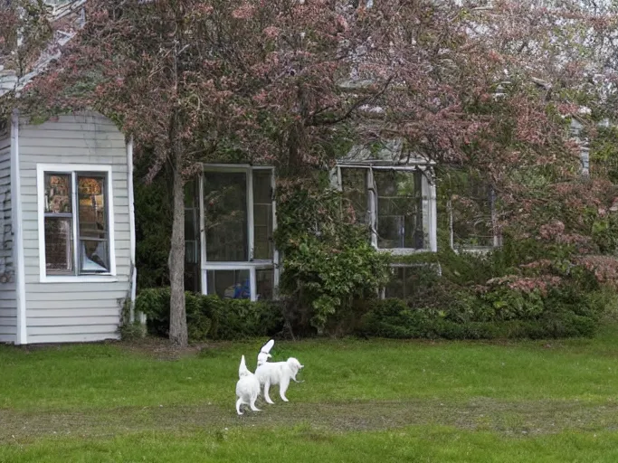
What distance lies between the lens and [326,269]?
1880cm

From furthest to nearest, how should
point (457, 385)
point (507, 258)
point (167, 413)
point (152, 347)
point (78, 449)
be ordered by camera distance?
point (507, 258) > point (152, 347) > point (457, 385) > point (167, 413) > point (78, 449)

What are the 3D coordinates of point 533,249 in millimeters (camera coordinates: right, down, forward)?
(4258, 335, 20522)

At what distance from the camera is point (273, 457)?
9.49 metres

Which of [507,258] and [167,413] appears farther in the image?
[507,258]

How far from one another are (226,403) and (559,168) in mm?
8792

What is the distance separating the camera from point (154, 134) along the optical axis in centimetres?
1682

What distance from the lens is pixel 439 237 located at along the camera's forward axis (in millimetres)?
22572

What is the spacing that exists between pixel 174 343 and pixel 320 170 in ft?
14.9

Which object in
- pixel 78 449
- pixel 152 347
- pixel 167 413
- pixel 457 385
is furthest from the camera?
pixel 152 347

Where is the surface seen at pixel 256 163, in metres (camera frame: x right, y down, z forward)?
(-1.00, -1.30, 20.56)

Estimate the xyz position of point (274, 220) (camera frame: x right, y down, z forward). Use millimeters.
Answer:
(-663, -218, 20861)

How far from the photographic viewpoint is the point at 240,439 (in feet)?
32.8

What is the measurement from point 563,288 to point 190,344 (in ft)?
24.3

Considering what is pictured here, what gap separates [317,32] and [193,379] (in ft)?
19.6

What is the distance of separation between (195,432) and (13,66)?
858 centimetres

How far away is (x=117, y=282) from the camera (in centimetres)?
1805

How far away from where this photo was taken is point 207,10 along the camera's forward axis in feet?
53.9

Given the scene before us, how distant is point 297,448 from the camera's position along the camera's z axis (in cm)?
979

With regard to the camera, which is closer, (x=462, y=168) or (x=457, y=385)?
(x=457, y=385)

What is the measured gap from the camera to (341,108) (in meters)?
18.6

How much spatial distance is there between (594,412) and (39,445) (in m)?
6.11

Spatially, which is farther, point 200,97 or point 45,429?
point 200,97
